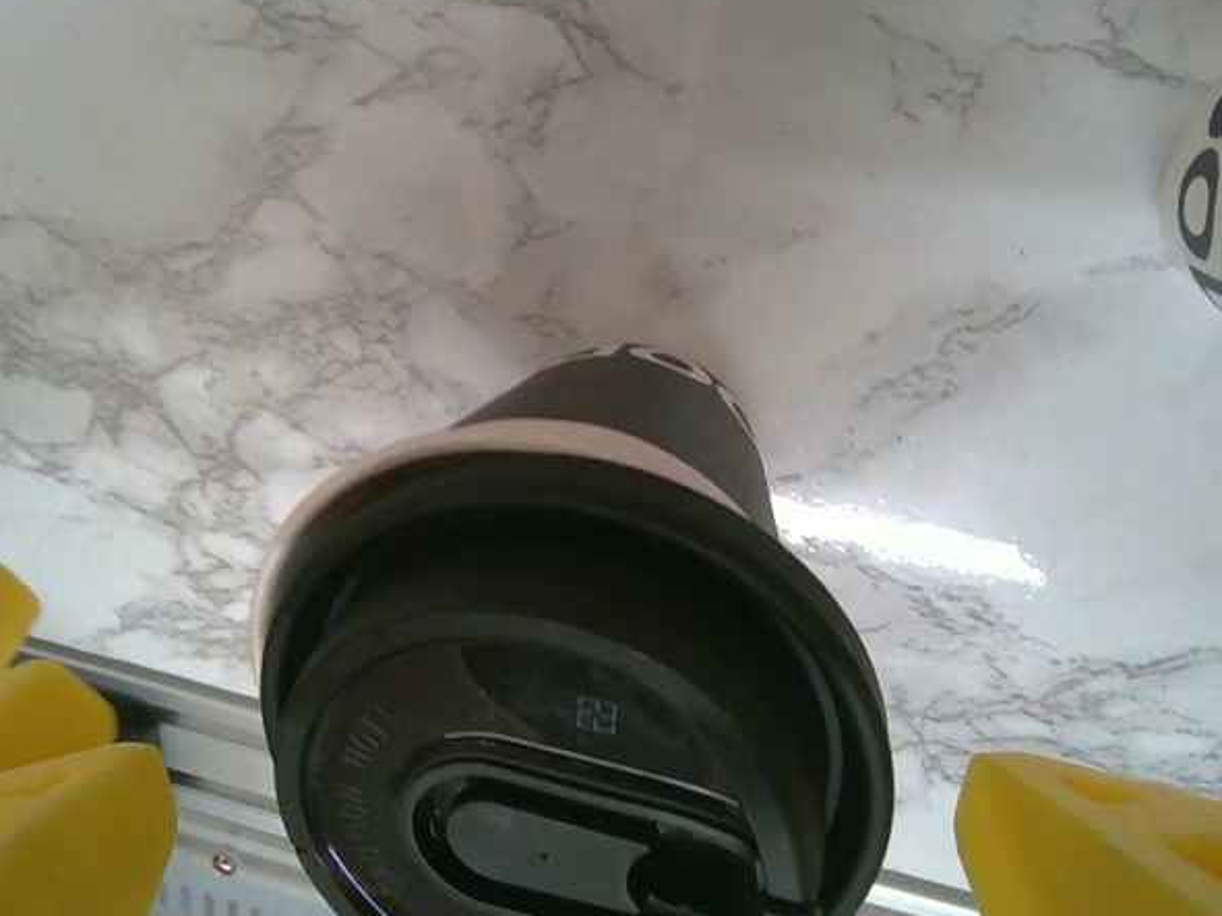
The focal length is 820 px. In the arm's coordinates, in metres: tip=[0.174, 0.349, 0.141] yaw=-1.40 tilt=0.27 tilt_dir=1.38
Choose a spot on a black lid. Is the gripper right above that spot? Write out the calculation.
Black lid: at (582, 739)
Where the gripper would land: (582, 736)
Gap right in the image ~ 0.000 m
Gap up in the image ~ 0.000 m
Image right, in the arm's axes = (cos(yaw), sin(yaw)) = (cos(-1.40), sin(-1.40)) = (0.170, -0.985)
Image up, in the arm's axes = (-sin(yaw), cos(yaw)) = (0.985, 0.170)
Move = gap right * image right + gap up * image up = 0.000 * (0.170, -0.985) + 0.000 * (0.985, 0.170) = (0.000, 0.000) m
New position = tip + move = (0.174, 0.349) + (0.000, 0.000) = (0.174, 0.349) m
Distance to move = sqrt(0.000**2 + 0.000**2) = 0.000 m
Lined up (within 0.02 m)? 0.000 < 0.02, so yes
